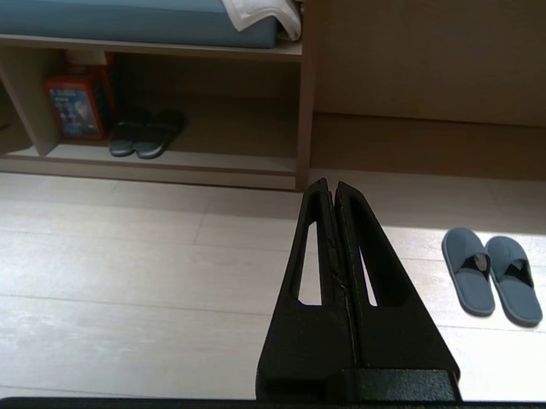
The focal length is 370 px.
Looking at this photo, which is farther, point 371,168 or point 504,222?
point 371,168

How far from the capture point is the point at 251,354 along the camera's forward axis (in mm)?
767

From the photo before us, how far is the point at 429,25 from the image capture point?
126.9 centimetres

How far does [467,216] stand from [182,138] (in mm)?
953

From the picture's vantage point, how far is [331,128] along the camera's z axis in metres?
1.44

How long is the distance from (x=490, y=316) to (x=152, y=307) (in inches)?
31.14

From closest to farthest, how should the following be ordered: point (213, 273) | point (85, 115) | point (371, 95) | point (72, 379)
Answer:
point (72, 379) → point (213, 273) → point (85, 115) → point (371, 95)

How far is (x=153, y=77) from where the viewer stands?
1.50 metres

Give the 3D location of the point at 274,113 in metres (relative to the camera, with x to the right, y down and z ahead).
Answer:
(0.007, -0.342, 1.393)

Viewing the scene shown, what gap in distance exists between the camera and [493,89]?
1.37 m

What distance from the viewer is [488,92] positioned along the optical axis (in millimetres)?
1386

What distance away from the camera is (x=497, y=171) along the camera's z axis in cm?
122.7

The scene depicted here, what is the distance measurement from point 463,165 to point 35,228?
1.36m

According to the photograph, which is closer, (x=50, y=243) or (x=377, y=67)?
(x=50, y=243)

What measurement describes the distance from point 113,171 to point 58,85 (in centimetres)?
29.4

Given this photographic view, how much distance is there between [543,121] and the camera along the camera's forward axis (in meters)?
1.43

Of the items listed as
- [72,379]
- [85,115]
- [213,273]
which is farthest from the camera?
[85,115]

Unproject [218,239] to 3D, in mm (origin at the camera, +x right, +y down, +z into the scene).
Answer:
(-147, 96, 1025)

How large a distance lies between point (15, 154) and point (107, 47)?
1.704 feet

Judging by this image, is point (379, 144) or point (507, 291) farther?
point (379, 144)

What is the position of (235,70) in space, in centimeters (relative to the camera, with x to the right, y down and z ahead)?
(-14.4, -52.1, 144.0)

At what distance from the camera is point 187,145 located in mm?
1242

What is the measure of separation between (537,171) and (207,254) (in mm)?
1159
